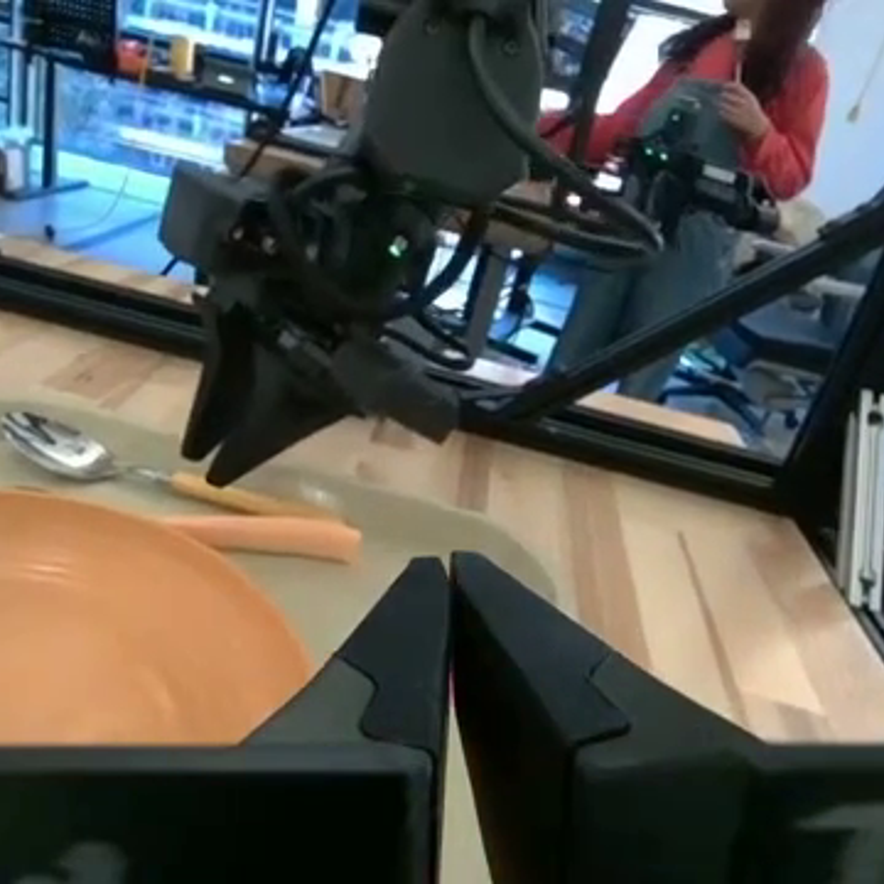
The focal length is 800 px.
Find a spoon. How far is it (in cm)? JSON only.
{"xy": [55, 445], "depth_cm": 43.6}
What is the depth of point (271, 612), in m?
0.32
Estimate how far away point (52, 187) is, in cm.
412.4
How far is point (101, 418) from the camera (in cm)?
46.7
